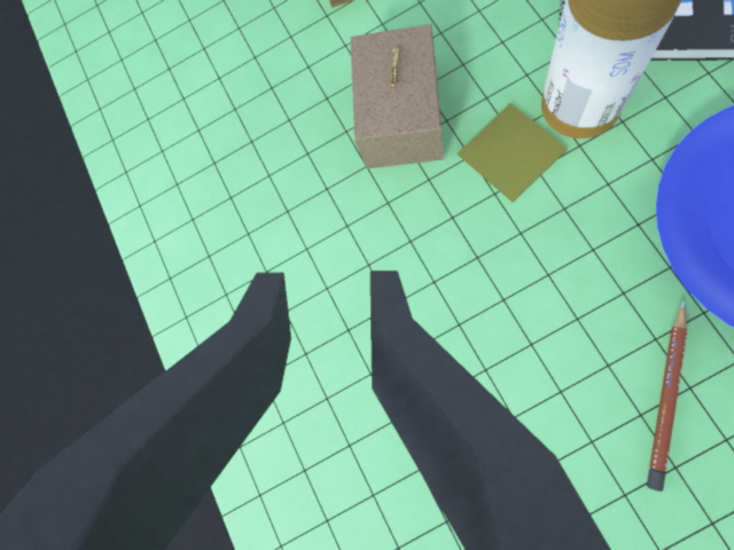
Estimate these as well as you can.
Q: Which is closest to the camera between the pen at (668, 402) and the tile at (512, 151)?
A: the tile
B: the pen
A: B
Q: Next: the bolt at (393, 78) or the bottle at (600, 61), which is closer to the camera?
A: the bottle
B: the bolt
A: A
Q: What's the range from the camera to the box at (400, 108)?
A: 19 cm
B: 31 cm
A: B
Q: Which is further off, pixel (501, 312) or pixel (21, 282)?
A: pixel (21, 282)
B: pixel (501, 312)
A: A
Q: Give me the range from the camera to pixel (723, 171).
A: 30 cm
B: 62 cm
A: A
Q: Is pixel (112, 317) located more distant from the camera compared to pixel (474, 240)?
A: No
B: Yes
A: B
